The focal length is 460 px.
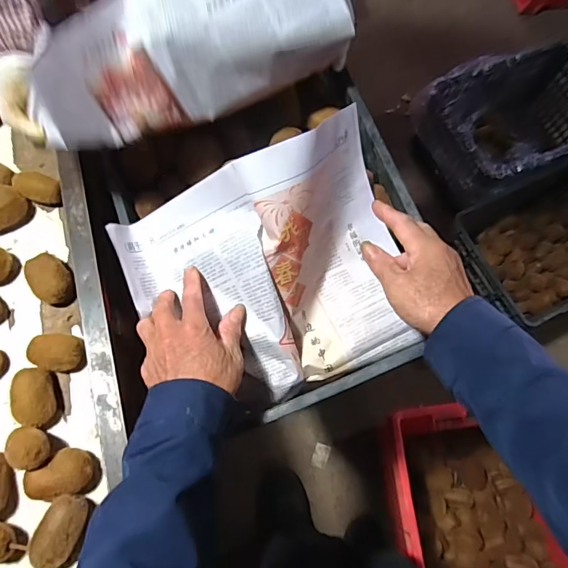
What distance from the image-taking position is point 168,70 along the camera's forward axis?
47.0cm

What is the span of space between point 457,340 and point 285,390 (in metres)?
0.201

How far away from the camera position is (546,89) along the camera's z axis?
63.12 inches

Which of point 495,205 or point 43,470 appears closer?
point 43,470

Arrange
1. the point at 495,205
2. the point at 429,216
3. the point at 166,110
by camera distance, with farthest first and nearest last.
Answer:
the point at 429,216 > the point at 495,205 > the point at 166,110

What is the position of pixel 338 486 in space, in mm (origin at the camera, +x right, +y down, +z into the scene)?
(148, 554, 1256)

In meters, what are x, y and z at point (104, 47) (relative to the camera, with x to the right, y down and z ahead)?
(-0.176, -0.231, 0.448)

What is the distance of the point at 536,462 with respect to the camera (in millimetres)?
352

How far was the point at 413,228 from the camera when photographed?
1.452 feet

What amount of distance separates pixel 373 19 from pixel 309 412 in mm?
1760

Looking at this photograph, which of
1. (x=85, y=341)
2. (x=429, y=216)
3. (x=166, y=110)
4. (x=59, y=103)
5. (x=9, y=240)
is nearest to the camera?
(x=59, y=103)

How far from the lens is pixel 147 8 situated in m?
0.447

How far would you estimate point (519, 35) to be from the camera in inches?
76.23

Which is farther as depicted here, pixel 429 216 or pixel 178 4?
pixel 429 216

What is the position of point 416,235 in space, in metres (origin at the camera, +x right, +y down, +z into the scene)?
(0.125, -0.046, 0.433)

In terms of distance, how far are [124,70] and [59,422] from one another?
1.346ft

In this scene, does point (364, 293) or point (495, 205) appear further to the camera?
point (495, 205)

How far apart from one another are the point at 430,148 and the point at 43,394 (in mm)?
1350

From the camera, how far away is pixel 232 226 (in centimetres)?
48.0

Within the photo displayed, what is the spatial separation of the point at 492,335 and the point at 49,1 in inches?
35.23

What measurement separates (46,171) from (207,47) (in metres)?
0.343

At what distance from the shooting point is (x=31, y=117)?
0.481m

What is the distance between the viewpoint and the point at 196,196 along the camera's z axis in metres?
0.485
